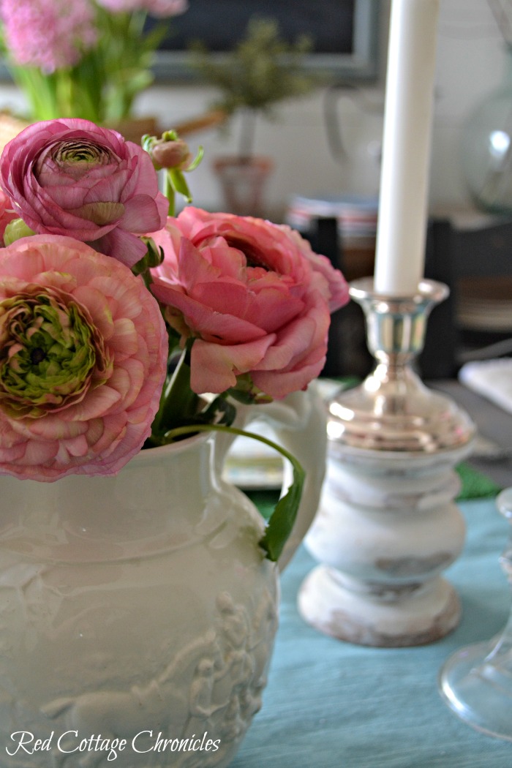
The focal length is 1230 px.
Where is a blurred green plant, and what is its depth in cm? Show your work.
Pixel: (254, 75)
Edges: (212, 106), (307, 36)
Span in pixels = sqrt((307 - 212)**2 + (106 - 36)**2) = 118 px
Physical span ~ 15.1 cm
Depth = focal length * physical span / span in pixels = 1230 * 15.1 / 118 = 157.4 cm
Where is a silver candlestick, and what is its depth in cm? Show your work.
Pixel: (388, 490)
Edges: (378, 644), (406, 296)
Span in pixels = sqrt((406 - 378)**2 + (644 - 296)**2) = 349 px
Physical span ~ 18.2 cm
Depth = focal length * physical span / span in pixels = 1230 * 18.2 / 349 = 64.1 cm
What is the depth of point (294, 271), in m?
0.483
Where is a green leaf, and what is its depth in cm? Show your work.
Pixel: (283, 504)
Edges: (217, 424), (292, 526)
Span in pixels = sqrt((292 - 217)**2 + (526 - 424)**2) = 127 px
Physical span ~ 5.3 cm
Depth = focal length * physical span / span in pixels = 1230 * 5.3 / 127 = 51.3 cm
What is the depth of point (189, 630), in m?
0.484
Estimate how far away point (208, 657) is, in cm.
48.7
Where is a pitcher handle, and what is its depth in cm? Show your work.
Pixel: (298, 442)
Edges: (284, 398), (288, 562)
Span in pixels = sqrt((288 - 284)**2 + (562 - 398)**2) = 164 px
Physical span ~ 7.5 cm
Depth = focal length * physical span / span in pixels = 1230 * 7.5 / 164 = 56.2 cm
